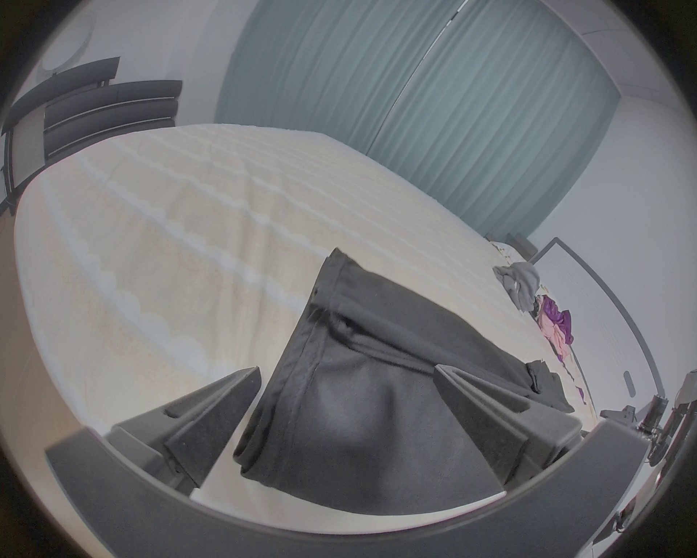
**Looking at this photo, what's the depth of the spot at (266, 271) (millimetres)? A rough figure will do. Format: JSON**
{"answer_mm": 155}

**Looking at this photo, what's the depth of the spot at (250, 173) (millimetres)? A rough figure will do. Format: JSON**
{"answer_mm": 251}

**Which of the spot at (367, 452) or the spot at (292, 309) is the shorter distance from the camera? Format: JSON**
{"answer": "spot at (367, 452)"}

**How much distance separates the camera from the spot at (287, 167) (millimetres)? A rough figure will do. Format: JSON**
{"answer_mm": 334}

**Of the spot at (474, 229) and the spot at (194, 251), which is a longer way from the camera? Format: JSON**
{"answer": "spot at (474, 229)"}

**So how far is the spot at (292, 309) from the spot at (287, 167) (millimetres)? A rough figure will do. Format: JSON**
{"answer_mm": 321}

